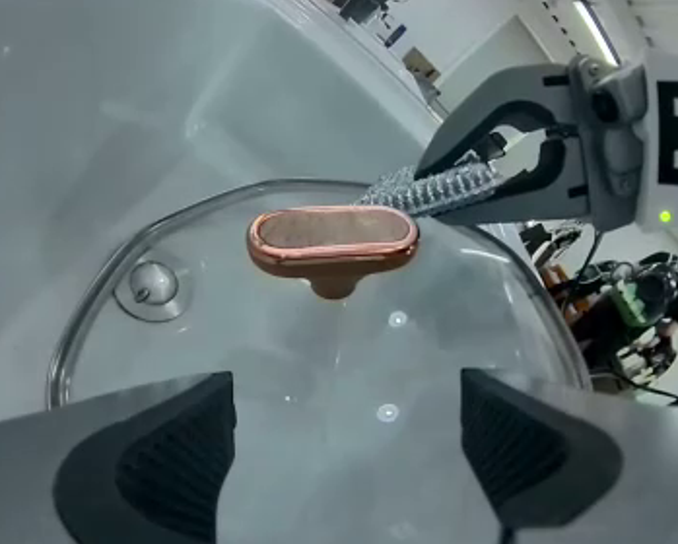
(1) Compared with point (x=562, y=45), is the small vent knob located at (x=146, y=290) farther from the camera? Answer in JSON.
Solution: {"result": false}
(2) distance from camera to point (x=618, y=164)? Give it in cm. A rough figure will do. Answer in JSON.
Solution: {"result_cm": 12}
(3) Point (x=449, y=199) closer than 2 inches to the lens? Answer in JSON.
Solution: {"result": false}
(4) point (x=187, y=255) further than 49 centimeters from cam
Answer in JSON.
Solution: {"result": false}
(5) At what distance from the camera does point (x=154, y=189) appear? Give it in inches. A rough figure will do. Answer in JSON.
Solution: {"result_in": 9}
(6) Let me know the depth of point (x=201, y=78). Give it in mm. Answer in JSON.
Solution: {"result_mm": 229}
